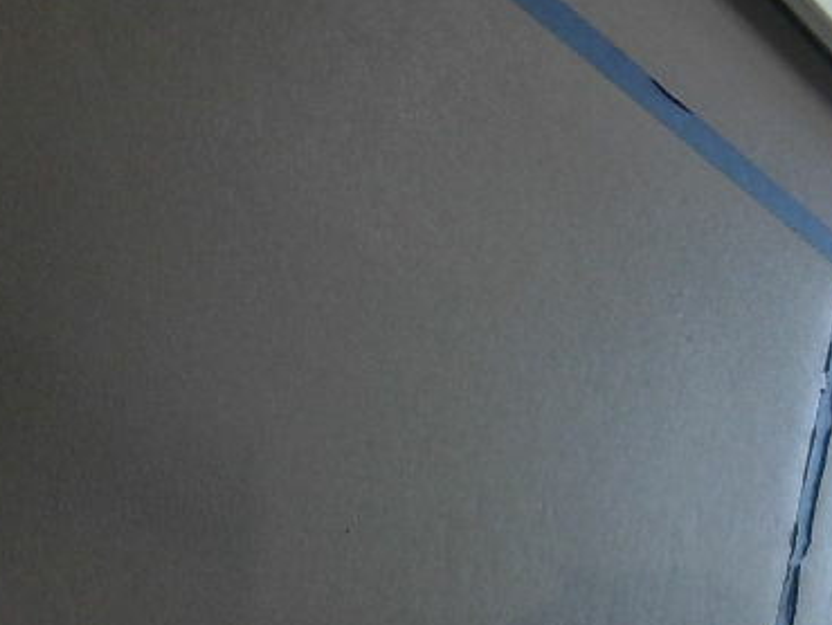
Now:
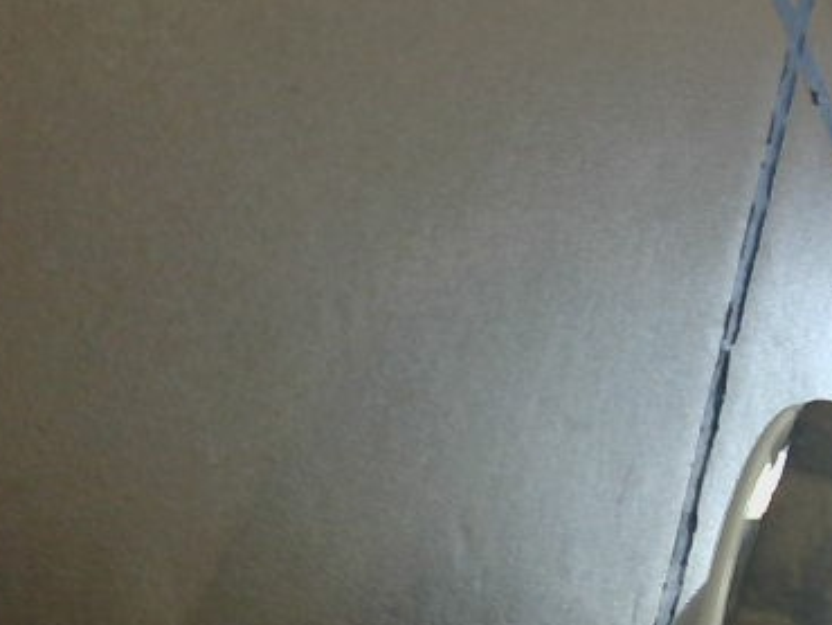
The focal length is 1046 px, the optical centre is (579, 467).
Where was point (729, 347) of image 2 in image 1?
[799, 561]
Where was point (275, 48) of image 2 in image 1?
[327, 512]
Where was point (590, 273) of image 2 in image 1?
[627, 556]
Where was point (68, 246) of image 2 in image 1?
out of view
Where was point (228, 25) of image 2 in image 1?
[290, 514]
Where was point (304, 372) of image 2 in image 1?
out of view
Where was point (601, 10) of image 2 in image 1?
[615, 352]
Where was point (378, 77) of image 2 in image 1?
[411, 495]
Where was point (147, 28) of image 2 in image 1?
[234, 540]
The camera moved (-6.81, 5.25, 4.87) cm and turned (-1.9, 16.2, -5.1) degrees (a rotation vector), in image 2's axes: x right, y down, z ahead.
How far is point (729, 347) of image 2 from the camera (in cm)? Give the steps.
In image 1: (799, 561)
Lens distortion: small
Corrected for the turn = (799, 561) rotated by (1.9, -16.2, 5.1) degrees = (493, 530)
Disparity in x = 493 − 729 = -236 px
Pixels from centre = 493 − 579 = -86 px
Depth = (focal length × move right − pixels from centre × move ahead) / disparity = (1046 × (-6.81) − (-86) × 4.87) / (-236) = (-7123.26 − (-418.82)) / (-236) = -6704.44 / (-236) = 28.4 cm
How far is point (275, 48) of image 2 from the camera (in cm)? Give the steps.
In image 1: (327, 512)
Lens distortion: small
Corrected for the turn = (327, 512) rotated by (1.9, -16.2, 5.1) degrees = (-20, 441)
Disparity in y = 441 − 48 = 393 px
Pixels from centre = 441 − 467 = -26 px
Depth = (focal length × move down − pixels from centre × move ahead) / disparity = (1046 × 5.25 − (-26) × 4.87) / 393 = (5491.5 − (-126.62)) / 393 = 5618.12 / 393 = 14.3 cm
